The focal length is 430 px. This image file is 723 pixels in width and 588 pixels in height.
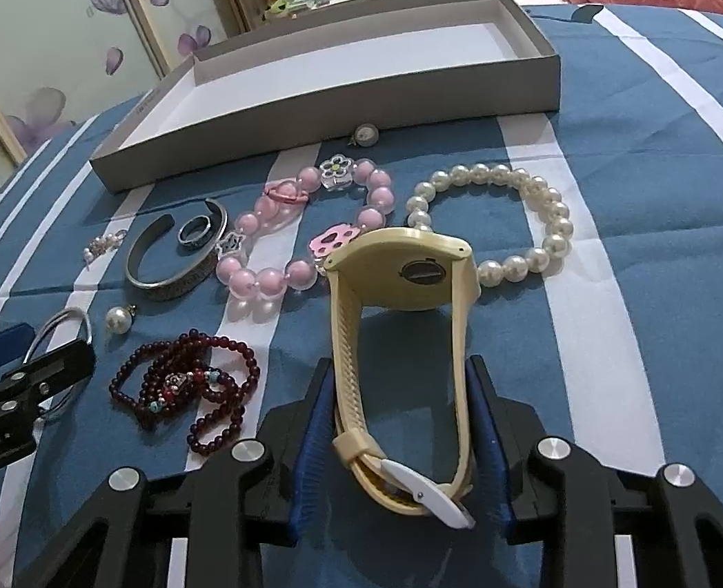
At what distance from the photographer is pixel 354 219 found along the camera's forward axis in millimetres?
192

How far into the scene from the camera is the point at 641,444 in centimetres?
10.1

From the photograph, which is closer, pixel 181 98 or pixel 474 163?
pixel 474 163

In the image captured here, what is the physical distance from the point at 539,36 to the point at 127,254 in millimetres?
277

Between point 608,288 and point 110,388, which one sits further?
point 110,388

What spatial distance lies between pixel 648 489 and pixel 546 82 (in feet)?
0.674

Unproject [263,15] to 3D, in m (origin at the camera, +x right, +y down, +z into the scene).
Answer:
(-0.546, -1.417, 1.822)

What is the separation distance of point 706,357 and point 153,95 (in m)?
0.438

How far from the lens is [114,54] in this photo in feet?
3.689

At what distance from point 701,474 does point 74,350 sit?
0.247 m

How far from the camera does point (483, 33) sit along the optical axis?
301mm

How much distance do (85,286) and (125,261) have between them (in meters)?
0.045

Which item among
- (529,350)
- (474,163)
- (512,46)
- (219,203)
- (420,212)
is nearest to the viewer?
(529,350)

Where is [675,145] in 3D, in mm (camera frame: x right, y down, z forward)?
(163, -76, 168)

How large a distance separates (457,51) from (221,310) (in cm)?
25.8

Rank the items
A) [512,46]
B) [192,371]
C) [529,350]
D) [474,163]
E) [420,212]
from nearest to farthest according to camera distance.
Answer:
1. [529,350]
2. [192,371]
3. [420,212]
4. [474,163]
5. [512,46]

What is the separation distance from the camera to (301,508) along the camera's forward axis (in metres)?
0.074

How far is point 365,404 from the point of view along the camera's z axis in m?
0.137

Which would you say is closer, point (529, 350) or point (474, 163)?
point (529, 350)

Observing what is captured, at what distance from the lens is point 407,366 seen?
141 millimetres

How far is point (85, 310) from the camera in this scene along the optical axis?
0.209 metres

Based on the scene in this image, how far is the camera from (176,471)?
0.451ft

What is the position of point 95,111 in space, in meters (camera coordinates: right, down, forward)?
(-0.869, -0.555, 1.076)
